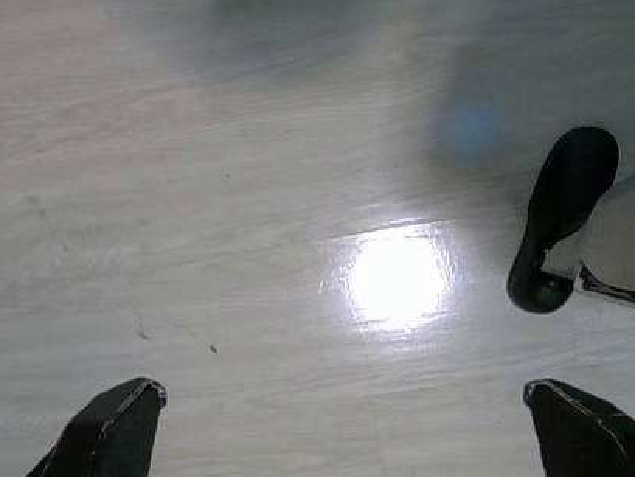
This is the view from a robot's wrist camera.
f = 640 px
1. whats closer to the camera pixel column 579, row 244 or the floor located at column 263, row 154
Pixel column 579, row 244
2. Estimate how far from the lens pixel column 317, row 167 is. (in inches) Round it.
24 in
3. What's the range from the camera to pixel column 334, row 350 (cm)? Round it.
64 cm
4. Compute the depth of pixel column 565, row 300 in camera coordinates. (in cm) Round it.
58 cm
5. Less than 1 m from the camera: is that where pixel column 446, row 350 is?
Yes
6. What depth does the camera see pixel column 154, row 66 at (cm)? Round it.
59 cm
